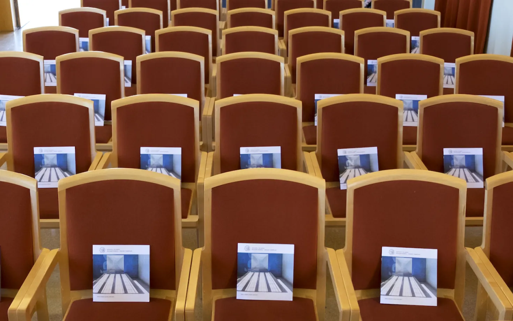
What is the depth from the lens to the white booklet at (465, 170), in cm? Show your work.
Opposite edges: (467, 147), (467, 188)
Actual size across the line of sight ~ 22.4 cm
Apparent size = 188 - 147 = 41 px
Focal length ~ 520 px
Depth = focal length * actual size / apparent size = 520 * 22.4 / 41 = 284.1 cm
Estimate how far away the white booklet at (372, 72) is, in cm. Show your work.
Opposite edges: (372, 59), (371, 86)
Actual size across the line of sight ~ 21.7 cm
Apparent size = sqrt((372 - 371)**2 + (86 - 59)**2) = 27 px
Depth = focal length * actual size / apparent size = 520 * 21.7 / 27 = 417.9 cm
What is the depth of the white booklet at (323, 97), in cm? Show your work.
Opposite edges: (340, 94), (314, 125)
Actual size across the line of sight ~ 27.0 cm
Apparent size = sqrt((340 - 314)**2 + (125 - 94)**2) = 40 px
Depth = focal length * actual size / apparent size = 520 * 27.0 / 40 = 351.0 cm
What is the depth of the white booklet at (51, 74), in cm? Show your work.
Opposite edges: (49, 59), (50, 86)
Actual size across the line of sight ~ 20.4 cm
Apparent size = sqrt((50 - 49)**2 + (86 - 59)**2) = 27 px
Depth = focal length * actual size / apparent size = 520 * 20.4 / 27 = 392.9 cm
